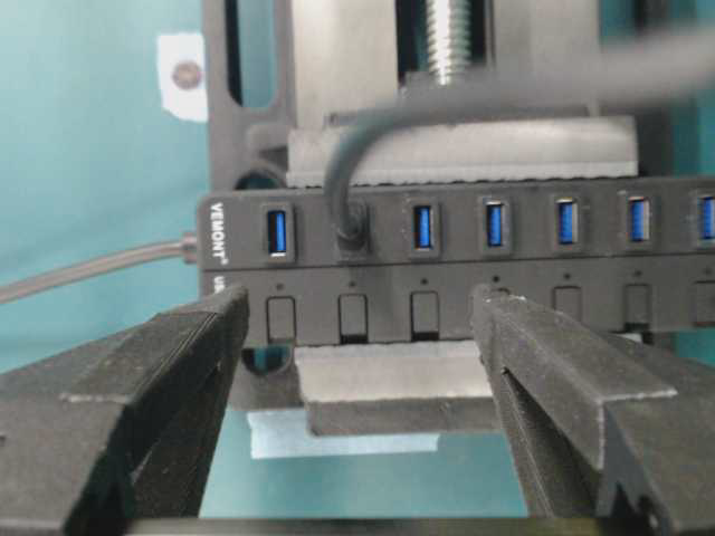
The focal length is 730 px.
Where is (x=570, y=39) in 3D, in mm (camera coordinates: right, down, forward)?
(70, -77, 234)

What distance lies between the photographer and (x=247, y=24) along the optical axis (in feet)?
0.857

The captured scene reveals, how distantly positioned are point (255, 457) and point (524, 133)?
0.150 metres

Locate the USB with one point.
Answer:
(349, 223)

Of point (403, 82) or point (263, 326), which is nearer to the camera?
point (263, 326)

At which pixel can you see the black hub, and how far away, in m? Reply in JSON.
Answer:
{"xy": [447, 262], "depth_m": 0.210}

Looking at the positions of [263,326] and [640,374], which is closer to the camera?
[640,374]

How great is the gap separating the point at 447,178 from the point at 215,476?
141 mm

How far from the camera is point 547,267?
211 millimetres

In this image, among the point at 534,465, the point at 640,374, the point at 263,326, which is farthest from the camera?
the point at 263,326

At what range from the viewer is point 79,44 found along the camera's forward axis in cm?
25.9

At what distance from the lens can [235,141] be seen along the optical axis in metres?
0.252

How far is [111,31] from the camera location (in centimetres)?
25.9

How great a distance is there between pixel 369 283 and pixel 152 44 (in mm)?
124

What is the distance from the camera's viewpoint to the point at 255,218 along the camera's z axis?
208 millimetres

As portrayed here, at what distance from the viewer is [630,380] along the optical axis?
96mm

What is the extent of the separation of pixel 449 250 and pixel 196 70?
11.8 cm

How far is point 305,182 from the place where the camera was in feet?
0.690

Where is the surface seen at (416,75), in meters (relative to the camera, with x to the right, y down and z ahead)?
(0.021, -0.068, 0.243)
